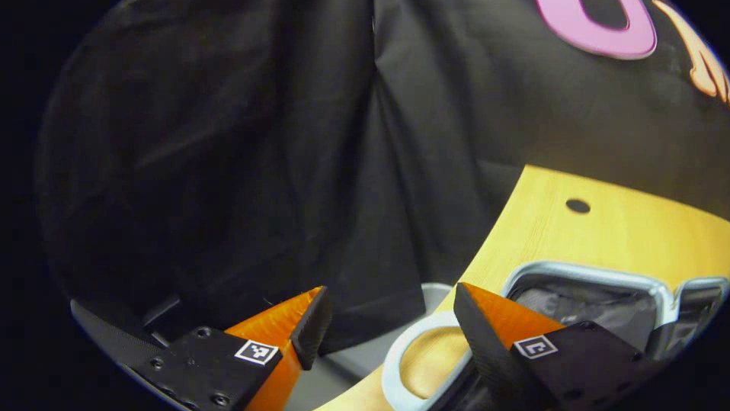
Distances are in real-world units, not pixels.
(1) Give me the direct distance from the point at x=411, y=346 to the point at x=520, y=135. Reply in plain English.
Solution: The actual distance between the point at x=411, y=346 and the point at x=520, y=135 is close to 55.7 cm.
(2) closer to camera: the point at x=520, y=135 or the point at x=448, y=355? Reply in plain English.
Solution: Of the two, the point at x=520, y=135 and the point at x=448, y=355, the one nearest the camera is the point at x=448, y=355.
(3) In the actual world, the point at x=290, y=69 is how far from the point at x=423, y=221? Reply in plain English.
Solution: The segment joining the point at x=290, y=69 and the point at x=423, y=221 has a length of 65.3 cm.
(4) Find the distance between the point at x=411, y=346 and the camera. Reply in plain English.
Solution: Relative to the camera, the point at x=411, y=346 sits at a depth of 21.7 cm.
